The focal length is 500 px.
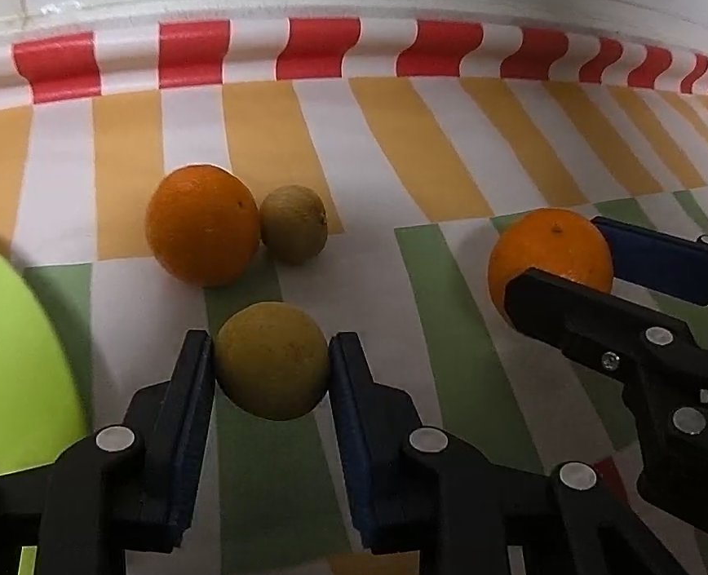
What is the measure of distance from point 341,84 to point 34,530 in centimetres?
25.4

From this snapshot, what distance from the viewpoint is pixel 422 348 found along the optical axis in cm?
17.7

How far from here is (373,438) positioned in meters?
0.084

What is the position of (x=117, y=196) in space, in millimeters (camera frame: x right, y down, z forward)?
(-98, -36, 189)

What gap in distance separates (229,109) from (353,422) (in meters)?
0.192

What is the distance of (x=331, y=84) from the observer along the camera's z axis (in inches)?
10.16

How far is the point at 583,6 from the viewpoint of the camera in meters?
0.292

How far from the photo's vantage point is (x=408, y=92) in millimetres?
267

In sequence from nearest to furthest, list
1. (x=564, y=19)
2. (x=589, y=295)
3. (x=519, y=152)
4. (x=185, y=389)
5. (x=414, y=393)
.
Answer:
(x=185, y=389)
(x=589, y=295)
(x=414, y=393)
(x=519, y=152)
(x=564, y=19)

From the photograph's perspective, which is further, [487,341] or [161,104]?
[161,104]

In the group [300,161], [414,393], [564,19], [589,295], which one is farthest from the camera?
[564,19]

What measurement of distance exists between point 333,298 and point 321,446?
0.055m

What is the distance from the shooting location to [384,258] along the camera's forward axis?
196 millimetres

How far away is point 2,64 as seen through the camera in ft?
0.590

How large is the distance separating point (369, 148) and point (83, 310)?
0.486 ft

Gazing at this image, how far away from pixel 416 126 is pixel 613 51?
187mm

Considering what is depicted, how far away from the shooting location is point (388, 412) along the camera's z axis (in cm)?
9.2

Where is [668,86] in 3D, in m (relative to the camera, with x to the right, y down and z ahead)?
(0.289, -0.162, 0.357)

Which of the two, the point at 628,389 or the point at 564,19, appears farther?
the point at 564,19

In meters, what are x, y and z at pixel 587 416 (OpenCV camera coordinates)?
(0.089, 0.050, 0.172)

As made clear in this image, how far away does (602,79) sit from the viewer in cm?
32.8

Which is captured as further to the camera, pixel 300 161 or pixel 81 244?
pixel 300 161

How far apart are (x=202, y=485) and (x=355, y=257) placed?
0.334ft
